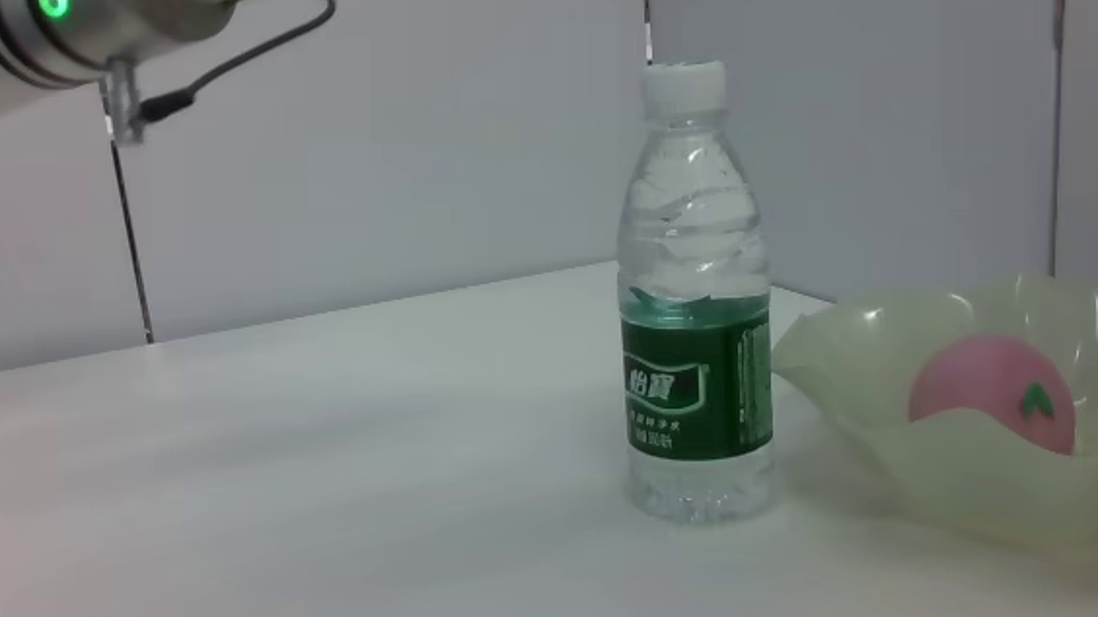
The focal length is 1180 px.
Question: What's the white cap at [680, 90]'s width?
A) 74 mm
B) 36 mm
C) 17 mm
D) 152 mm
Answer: C)

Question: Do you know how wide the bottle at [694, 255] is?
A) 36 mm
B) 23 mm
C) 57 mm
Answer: C)

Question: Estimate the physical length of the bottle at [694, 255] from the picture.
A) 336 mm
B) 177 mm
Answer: B)

